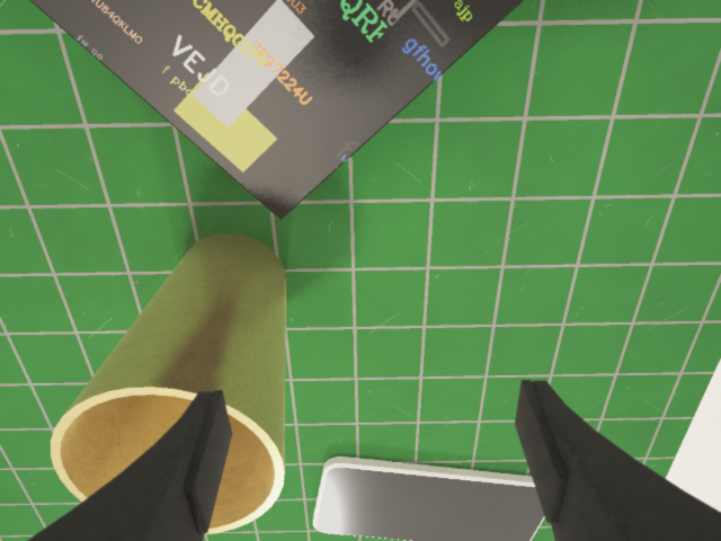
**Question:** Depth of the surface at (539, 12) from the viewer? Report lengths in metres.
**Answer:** 0.209

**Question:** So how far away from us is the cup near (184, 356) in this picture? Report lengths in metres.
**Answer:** 0.173

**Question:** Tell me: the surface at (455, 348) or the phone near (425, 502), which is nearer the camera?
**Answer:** surface at (455, 348)

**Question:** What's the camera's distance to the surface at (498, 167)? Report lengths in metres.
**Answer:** 0.243

